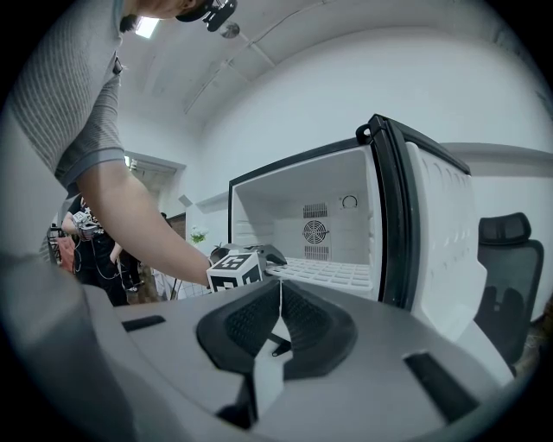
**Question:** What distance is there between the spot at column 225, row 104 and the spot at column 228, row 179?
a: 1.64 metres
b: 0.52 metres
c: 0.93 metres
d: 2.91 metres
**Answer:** a

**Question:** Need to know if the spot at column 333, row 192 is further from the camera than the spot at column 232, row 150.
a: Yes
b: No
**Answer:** b

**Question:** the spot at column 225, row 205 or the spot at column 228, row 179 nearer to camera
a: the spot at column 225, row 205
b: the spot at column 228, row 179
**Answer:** b

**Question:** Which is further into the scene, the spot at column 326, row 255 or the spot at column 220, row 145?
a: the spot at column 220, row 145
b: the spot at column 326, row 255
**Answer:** a

